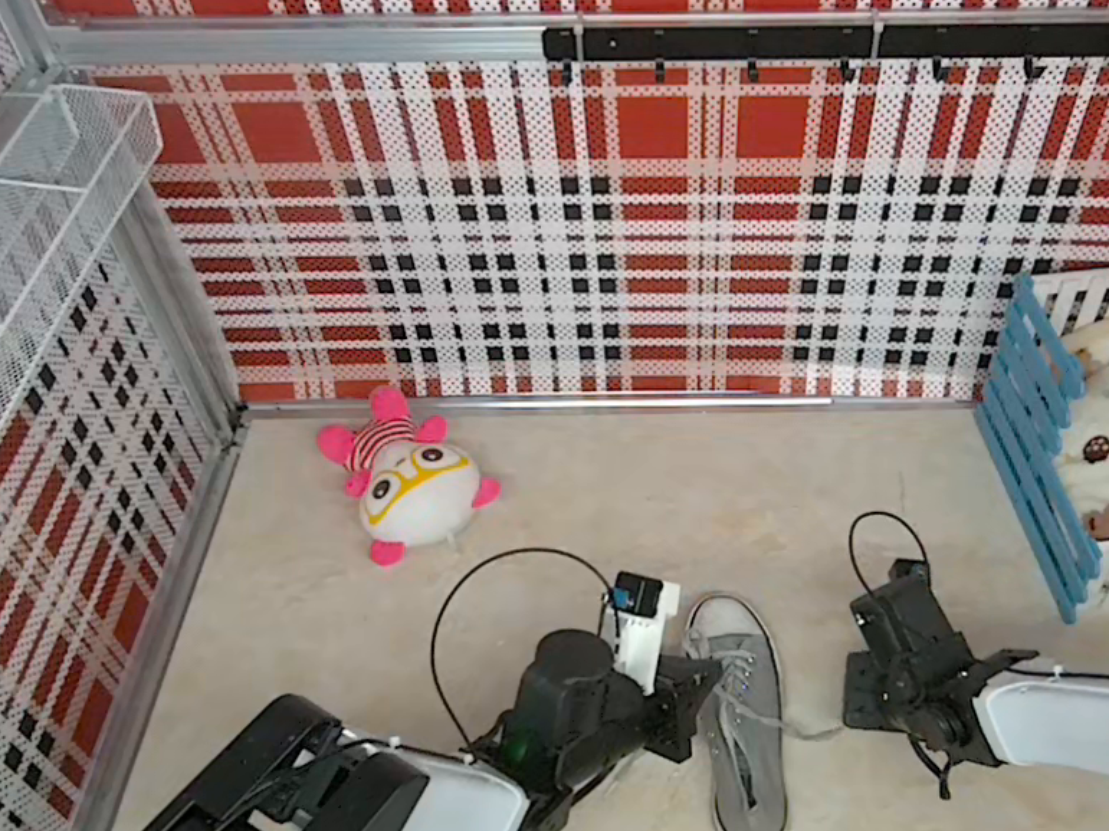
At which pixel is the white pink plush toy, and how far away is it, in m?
(414, 483), 1.065 m
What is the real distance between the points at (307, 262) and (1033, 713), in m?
0.893
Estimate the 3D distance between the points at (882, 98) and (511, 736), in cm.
67.2
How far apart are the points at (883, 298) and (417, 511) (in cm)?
56.3
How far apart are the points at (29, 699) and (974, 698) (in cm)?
79.5
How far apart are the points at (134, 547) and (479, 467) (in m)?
0.366
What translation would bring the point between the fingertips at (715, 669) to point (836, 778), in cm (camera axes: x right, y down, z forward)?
11.0, 10.3, 2.7
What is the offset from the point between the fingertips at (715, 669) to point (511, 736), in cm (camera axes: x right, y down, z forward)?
-15.1, 2.2, -16.9
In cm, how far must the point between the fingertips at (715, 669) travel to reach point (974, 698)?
27.4
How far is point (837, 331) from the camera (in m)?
1.231
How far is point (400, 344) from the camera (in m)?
1.249
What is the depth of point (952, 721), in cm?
72.1
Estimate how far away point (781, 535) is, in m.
1.112
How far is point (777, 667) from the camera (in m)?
0.986
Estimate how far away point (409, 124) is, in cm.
100.6
